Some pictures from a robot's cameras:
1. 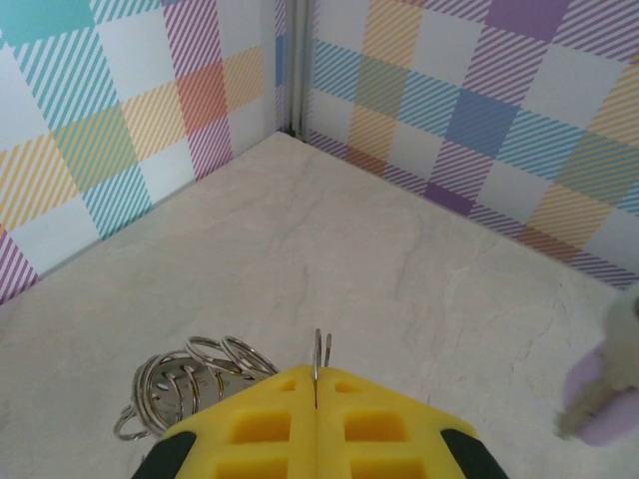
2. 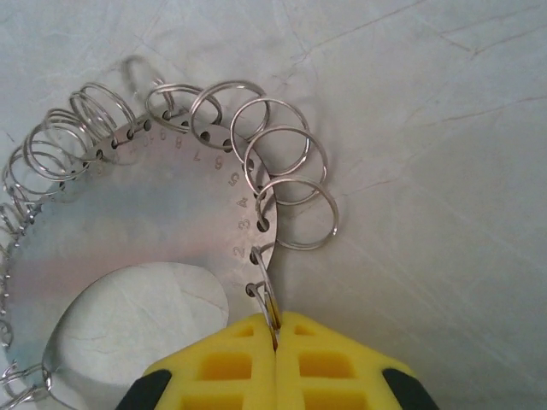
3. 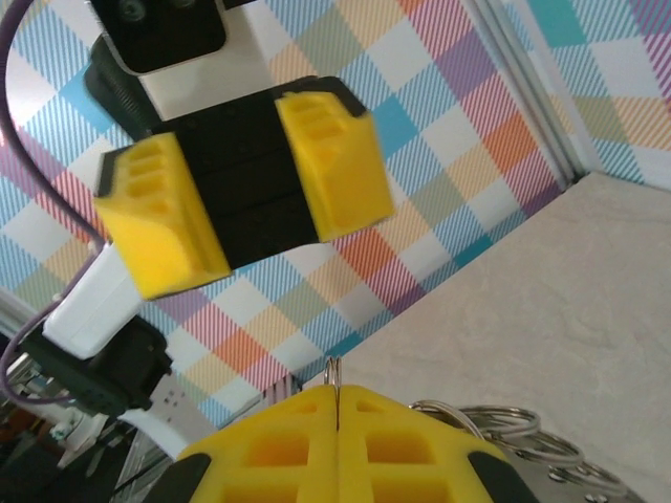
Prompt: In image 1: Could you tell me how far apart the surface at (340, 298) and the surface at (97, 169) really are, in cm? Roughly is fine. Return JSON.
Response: {"value_cm": 35}

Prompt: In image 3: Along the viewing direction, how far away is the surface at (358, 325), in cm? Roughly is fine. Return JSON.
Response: {"value_cm": 90}

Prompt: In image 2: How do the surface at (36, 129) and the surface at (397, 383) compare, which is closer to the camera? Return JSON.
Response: {"value": "surface at (397, 383)"}

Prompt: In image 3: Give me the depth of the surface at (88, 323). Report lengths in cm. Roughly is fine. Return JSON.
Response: {"value_cm": 37}

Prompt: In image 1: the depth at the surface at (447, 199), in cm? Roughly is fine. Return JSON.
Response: {"value_cm": 70}

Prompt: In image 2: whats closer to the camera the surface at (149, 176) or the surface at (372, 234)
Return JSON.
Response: {"value": "surface at (372, 234)"}

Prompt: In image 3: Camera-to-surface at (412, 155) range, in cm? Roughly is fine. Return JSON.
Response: {"value_cm": 78}

